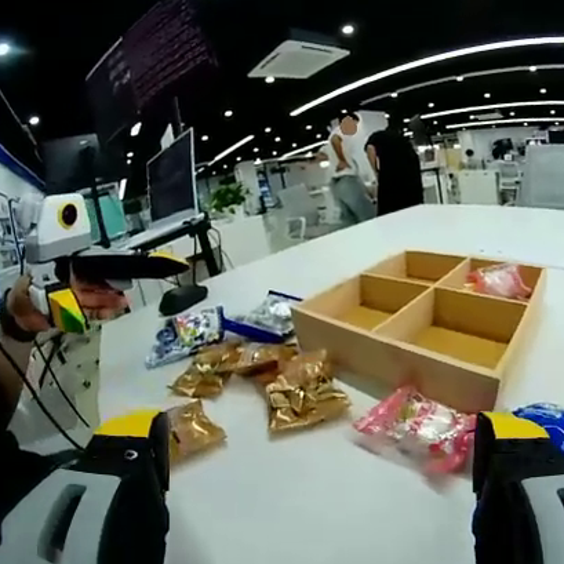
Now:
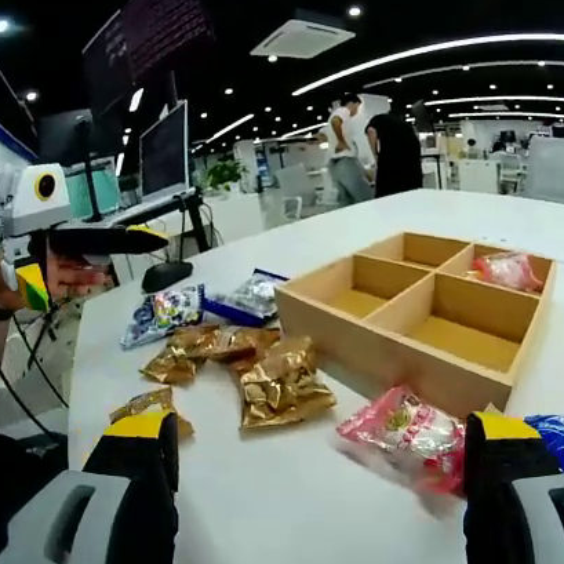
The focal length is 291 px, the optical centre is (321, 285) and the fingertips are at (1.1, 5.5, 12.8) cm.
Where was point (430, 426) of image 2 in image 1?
[432, 417]
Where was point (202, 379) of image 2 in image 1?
[229, 391]
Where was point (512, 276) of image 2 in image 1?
[503, 286]
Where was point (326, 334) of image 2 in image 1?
[339, 346]
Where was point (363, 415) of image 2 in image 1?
[375, 412]
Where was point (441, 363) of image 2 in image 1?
[441, 364]
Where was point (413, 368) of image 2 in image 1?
[416, 371]
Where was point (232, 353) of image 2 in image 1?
[256, 367]
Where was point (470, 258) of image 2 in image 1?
[467, 271]
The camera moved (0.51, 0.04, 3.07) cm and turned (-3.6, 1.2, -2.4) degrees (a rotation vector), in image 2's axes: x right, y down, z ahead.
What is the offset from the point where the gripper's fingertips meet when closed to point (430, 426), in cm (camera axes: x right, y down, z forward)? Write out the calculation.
In image 1: (432, 417)
Lens distortion: significant, but it mostly cancels in the depth
Corrected for the turn = (432, 417) rotated by (3.6, -1.2, 2.4) degrees = (417, 399)
Parallax in y = 399 - 426 = -27 px
Pixels from centre = 399 - 285 = 114 px
Depth = (focal length × move down - pixels from centre × move ahead) / parallax = (291 × 0.04 - 114 × 3.07) / (-27) = (11.64 - 349.98) / (-27) = -338.34 / (-27) = 12.5 cm
Right of the camera ≈ 5.4 cm
Down from the camera ≈ 7.0 cm
Offset = (right, down, depth) - fingertips = (5.4, 7.0, 12.5) - (1.1, 5.5, 12.8) = (4.3, 1.5, -0.3) cm
Is that point where the fingertips would close? maybe
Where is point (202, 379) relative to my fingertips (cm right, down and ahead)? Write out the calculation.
In image 1: (229, 391)
Lens distortion: too large to triangulate
Depth by eye ≈ 22.1 cm
Right of the camera ≈ -10.1 cm
Down from the camera ≈ 8.0 cm
Offset = (right, down, depth) - fingertips = (-10.1, 8.0, 22.1) - (1.1, 5.5, 12.8) = (-11.2, 2.5, 9.3) cm
Is that point where the fingertips would close? no
